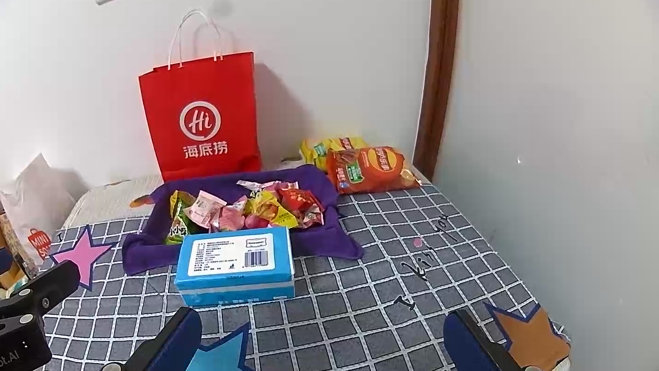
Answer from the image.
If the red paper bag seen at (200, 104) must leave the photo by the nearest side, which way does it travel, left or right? left
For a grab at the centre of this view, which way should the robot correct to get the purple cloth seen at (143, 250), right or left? left
